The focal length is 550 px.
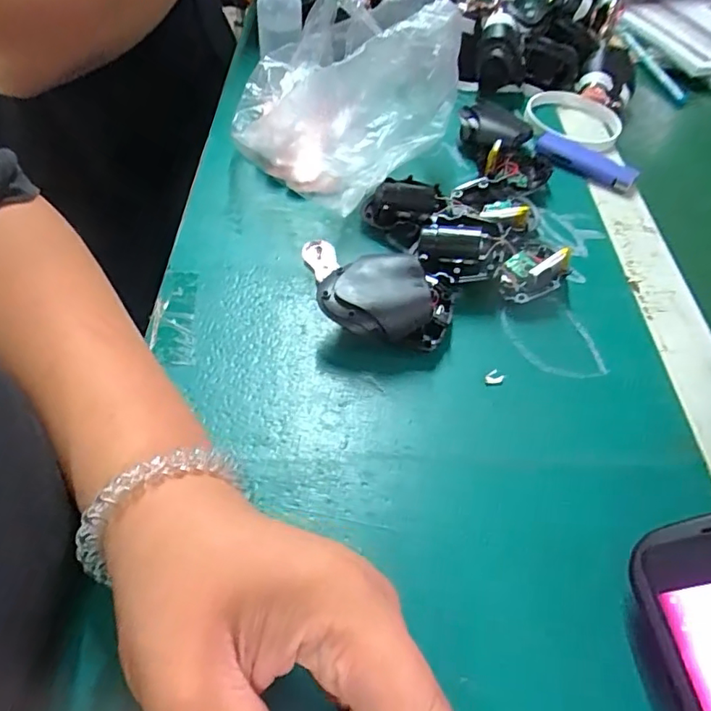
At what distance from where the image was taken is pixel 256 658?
14.9 cm

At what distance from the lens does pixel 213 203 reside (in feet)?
1.292

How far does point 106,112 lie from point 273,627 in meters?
0.719

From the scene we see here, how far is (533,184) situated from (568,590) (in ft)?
0.972

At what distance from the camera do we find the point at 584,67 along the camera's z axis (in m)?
0.510

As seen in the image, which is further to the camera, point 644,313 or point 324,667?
point 644,313

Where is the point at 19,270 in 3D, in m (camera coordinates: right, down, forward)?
(-0.139, -0.035, 0.228)

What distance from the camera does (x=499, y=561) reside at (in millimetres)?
246

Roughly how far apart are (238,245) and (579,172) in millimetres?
279

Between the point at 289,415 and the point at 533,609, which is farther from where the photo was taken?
the point at 289,415

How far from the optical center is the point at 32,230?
0.820ft

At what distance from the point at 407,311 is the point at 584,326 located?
0.121 metres

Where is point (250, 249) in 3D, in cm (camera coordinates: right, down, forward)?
(-7.0, -7.0, 36.6)

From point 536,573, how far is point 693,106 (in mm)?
559

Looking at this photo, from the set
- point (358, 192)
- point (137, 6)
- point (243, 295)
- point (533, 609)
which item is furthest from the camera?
point (137, 6)

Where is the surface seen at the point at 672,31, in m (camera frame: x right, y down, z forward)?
(0.356, -0.363, 0.619)

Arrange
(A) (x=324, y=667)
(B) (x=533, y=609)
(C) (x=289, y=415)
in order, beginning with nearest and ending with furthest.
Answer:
1. (A) (x=324, y=667)
2. (B) (x=533, y=609)
3. (C) (x=289, y=415)

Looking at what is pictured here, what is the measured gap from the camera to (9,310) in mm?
213

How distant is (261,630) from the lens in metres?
0.147

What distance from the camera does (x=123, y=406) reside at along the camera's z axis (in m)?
0.207

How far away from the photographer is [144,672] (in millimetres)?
145

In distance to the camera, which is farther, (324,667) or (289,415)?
(289,415)

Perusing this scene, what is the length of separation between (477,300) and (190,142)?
1.735ft
